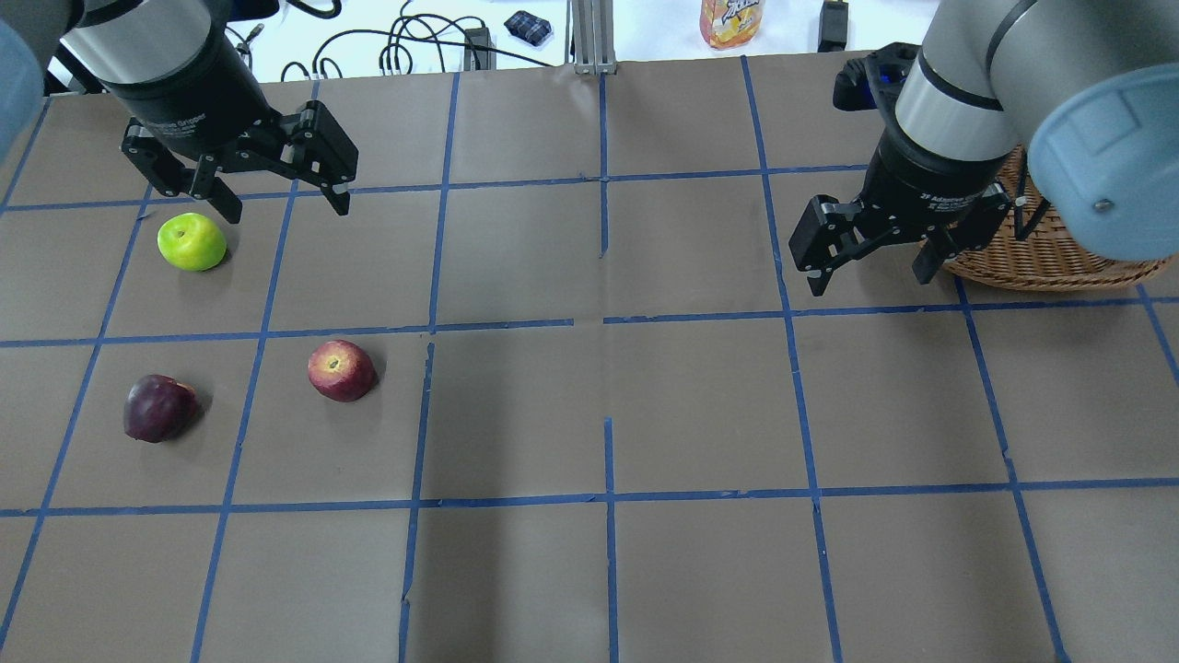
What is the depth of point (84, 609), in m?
0.769
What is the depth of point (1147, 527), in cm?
74.4
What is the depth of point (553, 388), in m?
0.847
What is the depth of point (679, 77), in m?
1.053
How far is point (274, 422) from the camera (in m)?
0.851
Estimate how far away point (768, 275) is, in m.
0.898
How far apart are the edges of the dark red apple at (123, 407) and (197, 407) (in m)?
0.079
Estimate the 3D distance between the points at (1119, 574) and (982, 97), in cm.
67.4
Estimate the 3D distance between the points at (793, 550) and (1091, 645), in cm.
32.2
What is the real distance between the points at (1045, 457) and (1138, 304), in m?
0.271
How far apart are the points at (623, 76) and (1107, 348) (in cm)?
79.1
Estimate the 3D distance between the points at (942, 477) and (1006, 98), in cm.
60.3
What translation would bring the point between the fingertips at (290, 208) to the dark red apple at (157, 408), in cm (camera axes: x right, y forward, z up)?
-28.8, 26.1, -19.8
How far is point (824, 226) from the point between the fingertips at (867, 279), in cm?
11.8
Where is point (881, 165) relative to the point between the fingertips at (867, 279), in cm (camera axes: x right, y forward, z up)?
-4.4, -12.5, 6.6
